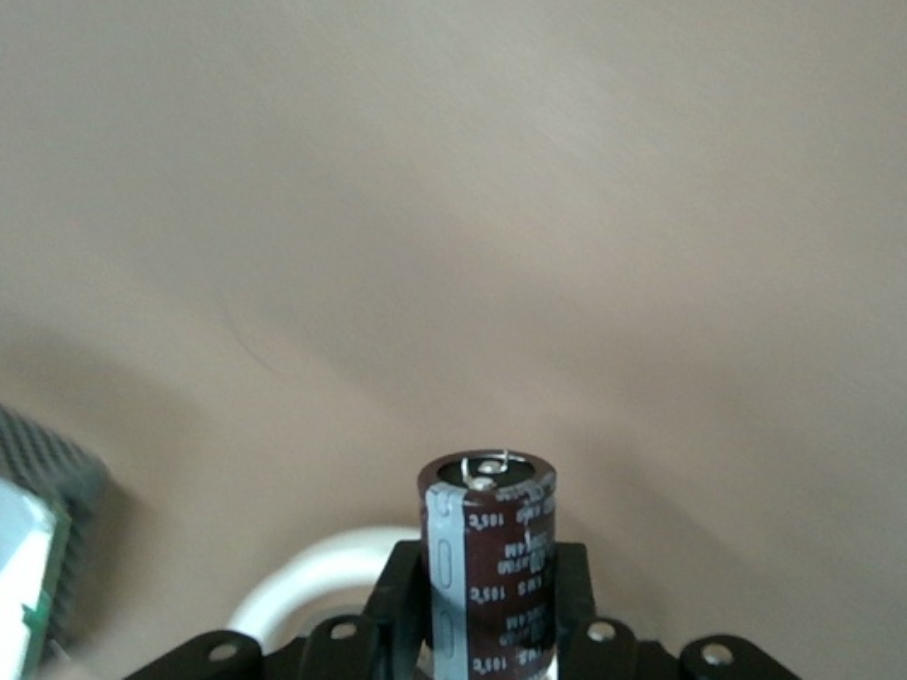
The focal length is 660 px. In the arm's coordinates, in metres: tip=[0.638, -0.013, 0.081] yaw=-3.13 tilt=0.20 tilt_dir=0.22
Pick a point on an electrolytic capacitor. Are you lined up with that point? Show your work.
Electrolytic capacitor: pixel (487, 568)
Spot straight below the gripper: (488, 602)
Gap right in the picture: about 0.008 m
Gap up in the picture: about 0.023 m
Picture right, in the arm's axes = (cos(yaw), sin(yaw)) = (cos(-3.13), sin(-3.13)) = (-1.000, -0.012)
Picture up, in the arm's axes = (-sin(yaw), cos(yaw)) = (0.012, -1.000)
Move = gap right * picture right + gap up * picture up = 0.008 * (-1.000, -0.012) + 0.023 * (0.012, -1.000) = (-0.008, -0.023) m
Target = tip + move = (0.638, -0.013) + (-0.008, -0.023) = (0.630, -0.036) m
Length of the move = sqrt((-0.008)^2 + (-0.023)^2) = 0.024 m
Lined up (within 0.02 m)? 0.024 >= 0.02, so no
